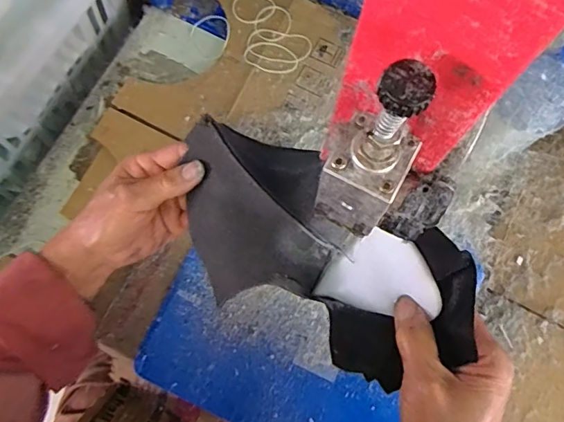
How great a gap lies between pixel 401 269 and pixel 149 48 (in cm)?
44.1

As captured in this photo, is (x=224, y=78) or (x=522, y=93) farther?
(x=224, y=78)

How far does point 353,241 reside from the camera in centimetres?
34.9

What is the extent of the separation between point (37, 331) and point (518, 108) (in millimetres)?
476

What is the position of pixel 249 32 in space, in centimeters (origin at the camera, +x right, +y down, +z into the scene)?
(-4.1, -22.4, 59.4)

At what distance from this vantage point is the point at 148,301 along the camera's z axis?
50.3 cm

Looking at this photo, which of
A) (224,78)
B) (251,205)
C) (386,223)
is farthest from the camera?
(224,78)

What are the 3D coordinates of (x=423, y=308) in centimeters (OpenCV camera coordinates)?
(9.6, 6.6, 32.0)

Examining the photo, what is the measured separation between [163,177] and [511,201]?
397 millimetres

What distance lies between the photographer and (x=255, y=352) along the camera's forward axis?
1.604ft

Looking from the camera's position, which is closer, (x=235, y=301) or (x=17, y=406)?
(x=17, y=406)

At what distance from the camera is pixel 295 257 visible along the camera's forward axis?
350 millimetres

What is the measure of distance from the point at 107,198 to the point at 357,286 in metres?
0.208

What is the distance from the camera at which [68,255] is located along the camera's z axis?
38.2cm

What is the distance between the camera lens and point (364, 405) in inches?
18.56

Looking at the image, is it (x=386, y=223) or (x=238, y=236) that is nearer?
(x=386, y=223)

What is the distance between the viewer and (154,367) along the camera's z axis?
0.479 m

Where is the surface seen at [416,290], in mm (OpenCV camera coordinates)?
(93, 55, 325)

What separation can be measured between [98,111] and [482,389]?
0.503 m

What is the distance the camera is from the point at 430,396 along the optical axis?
0.283m

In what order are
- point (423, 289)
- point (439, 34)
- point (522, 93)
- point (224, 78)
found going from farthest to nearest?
point (224, 78), point (522, 93), point (423, 289), point (439, 34)

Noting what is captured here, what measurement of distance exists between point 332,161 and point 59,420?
1.776 feet

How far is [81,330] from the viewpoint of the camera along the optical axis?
39.3 centimetres
